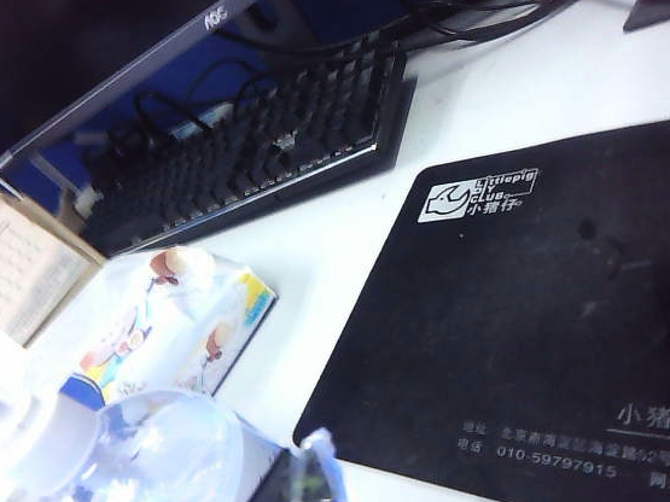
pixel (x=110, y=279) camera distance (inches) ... 14
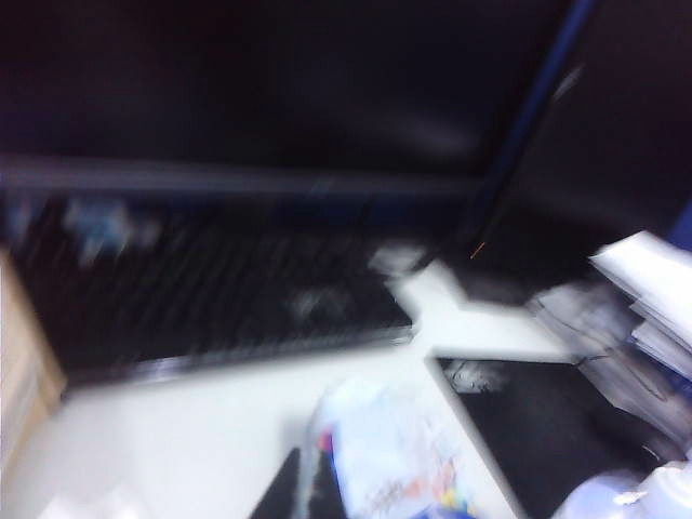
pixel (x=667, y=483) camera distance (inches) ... 13
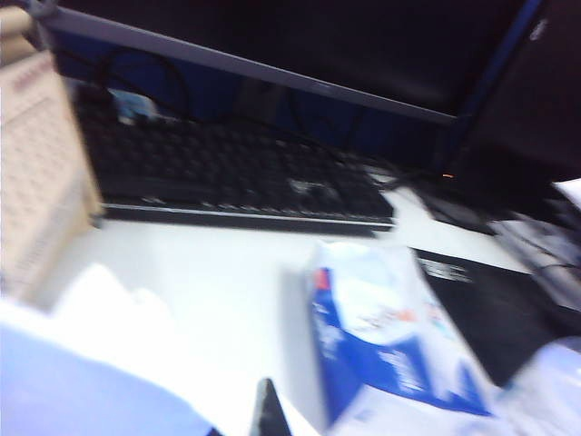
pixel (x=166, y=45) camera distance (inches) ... 14
